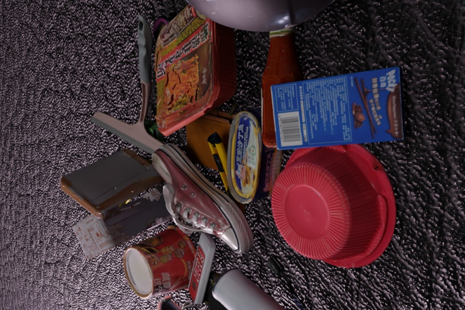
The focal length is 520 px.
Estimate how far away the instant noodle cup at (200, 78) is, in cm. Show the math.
Edge pixels: (189, 4), (191, 122)
Physical size across the line of sight ≈ 18.4 cm
Size in pixels = √((191 − 189)² + (122 − 4)²) = 118 px
Depth = focal length × physical size / size in pixels = 520 × 18.4 / 118 = 81.1 cm
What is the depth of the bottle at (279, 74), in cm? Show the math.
Edge pixels: (291, 27), (270, 148)
Physical size across the line of sight ≈ 16.7 cm
Size in pixels = √((291 − 270)² + (148 − 27)²) = 123 px
Depth = focal length × physical size / size in pixels = 520 × 16.7 / 123 = 70.6 cm
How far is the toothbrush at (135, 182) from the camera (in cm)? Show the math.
Edge pixels: (118, 153), (118, 206)
Physical size across the line of sight ≈ 11.7 cm
Size in pixels = 206 − 153 = 53 px
Depth = focal length × physical size / size in pixels = 520 × 11.7 / 53 = 114.8 cm
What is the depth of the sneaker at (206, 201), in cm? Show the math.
Edge pixels: (152, 153), (250, 249)
Physical size across the line of sight ≈ 23.5 cm
Size in pixels = √((250 − 152)² + (249 − 153)²) = 137 px
Depth = focal length × physical size / size in pixels = 520 × 23.5 / 137 = 89.2 cm
